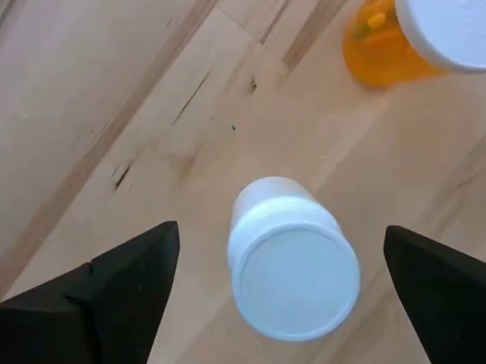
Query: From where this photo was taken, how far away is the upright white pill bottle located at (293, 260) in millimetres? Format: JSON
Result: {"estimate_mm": 85}
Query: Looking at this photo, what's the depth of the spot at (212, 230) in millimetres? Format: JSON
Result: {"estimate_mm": 156}
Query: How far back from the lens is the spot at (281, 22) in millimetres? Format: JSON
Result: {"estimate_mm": 142}
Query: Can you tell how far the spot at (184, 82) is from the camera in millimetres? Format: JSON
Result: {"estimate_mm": 146}
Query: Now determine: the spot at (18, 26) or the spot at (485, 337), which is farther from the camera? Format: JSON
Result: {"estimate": "spot at (18, 26)"}
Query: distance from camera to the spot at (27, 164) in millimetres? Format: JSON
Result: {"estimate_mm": 152}
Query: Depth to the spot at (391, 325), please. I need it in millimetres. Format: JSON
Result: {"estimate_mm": 164}
